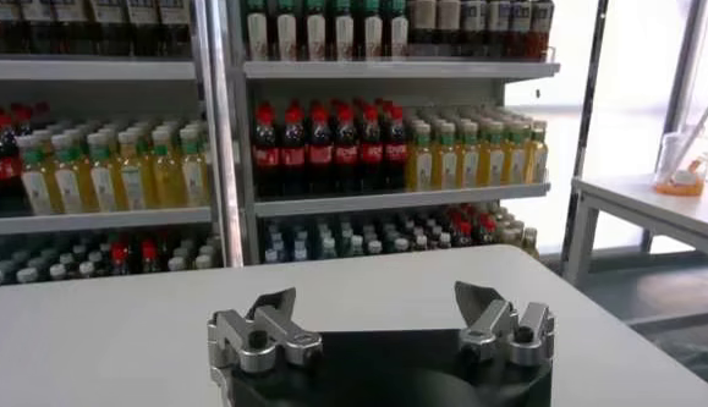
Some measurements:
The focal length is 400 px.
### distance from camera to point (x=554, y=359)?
It's about 14.8 in away.

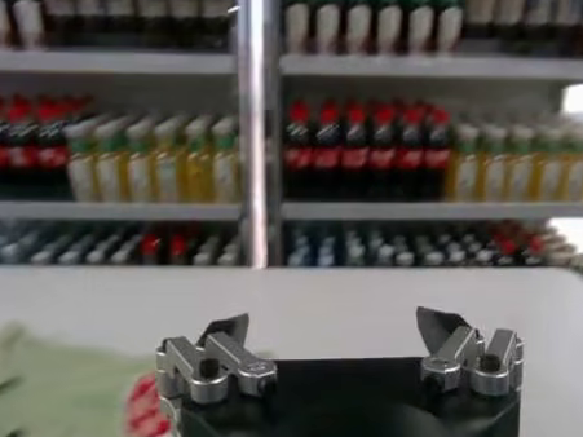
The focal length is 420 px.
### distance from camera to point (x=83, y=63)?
It's about 40.8 in away.

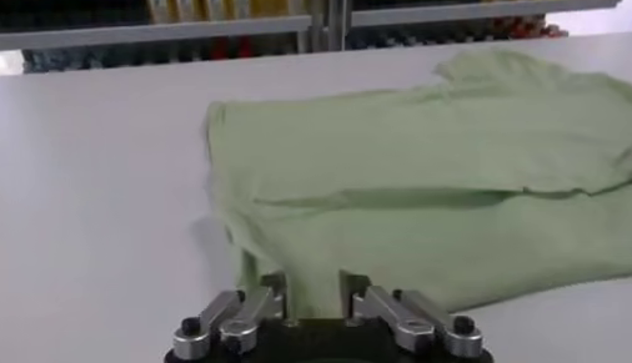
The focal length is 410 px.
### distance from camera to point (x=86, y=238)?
It's about 12.3 in away.

